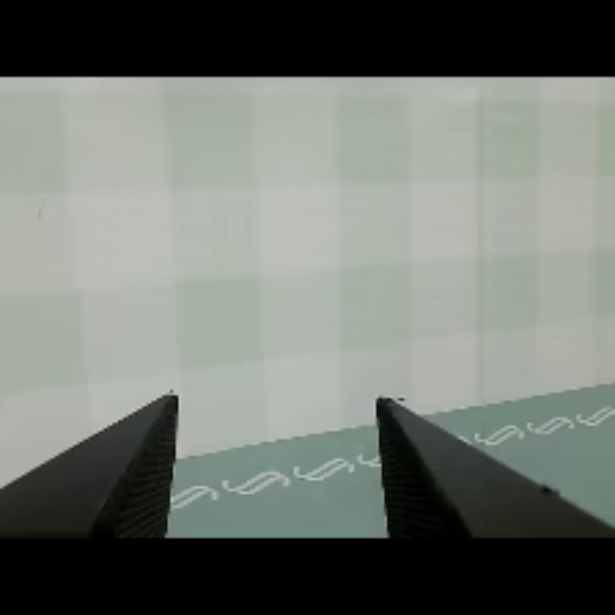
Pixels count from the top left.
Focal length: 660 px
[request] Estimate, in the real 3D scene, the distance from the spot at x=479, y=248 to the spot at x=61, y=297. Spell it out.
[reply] Twenty-one centimetres
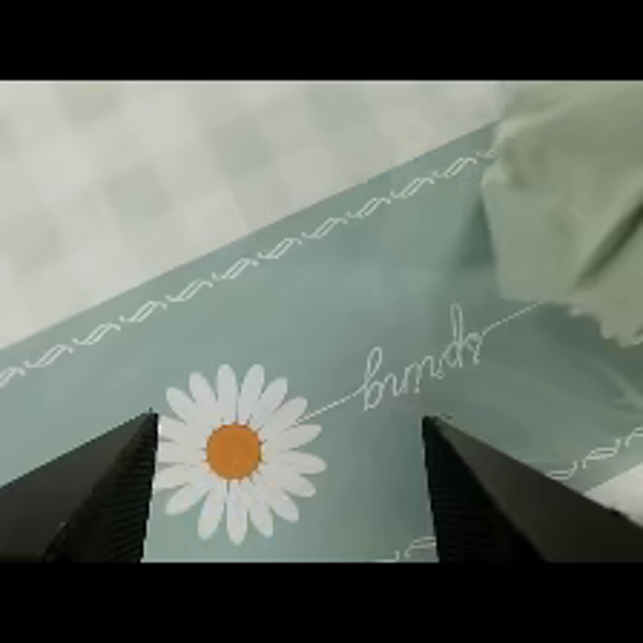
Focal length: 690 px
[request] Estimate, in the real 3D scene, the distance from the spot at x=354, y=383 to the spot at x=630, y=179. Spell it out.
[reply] Twenty-five centimetres
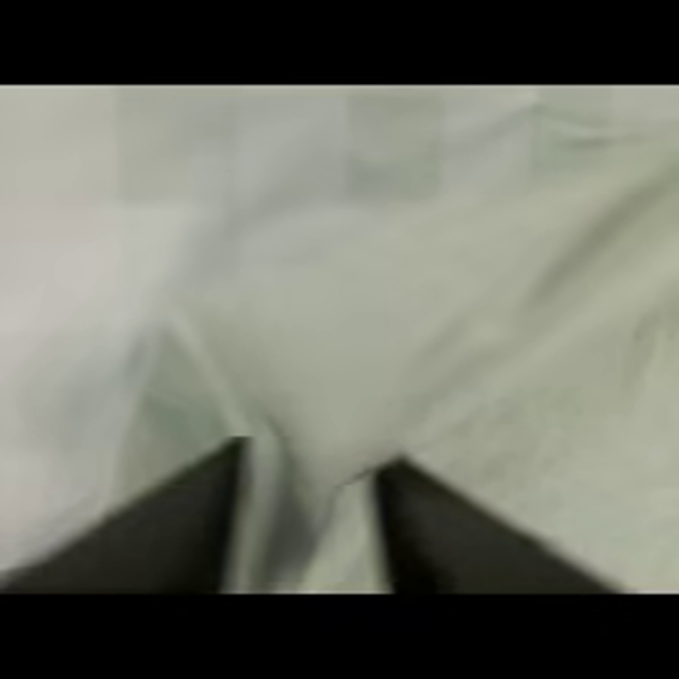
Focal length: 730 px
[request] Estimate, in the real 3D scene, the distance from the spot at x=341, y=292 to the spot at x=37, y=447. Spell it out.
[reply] Twelve centimetres
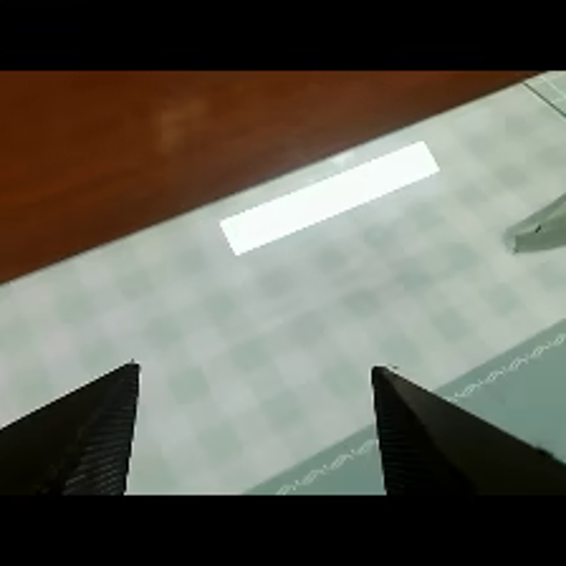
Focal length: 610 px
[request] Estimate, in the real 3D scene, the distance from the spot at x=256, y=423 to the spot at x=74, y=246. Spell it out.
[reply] Thirty-three centimetres
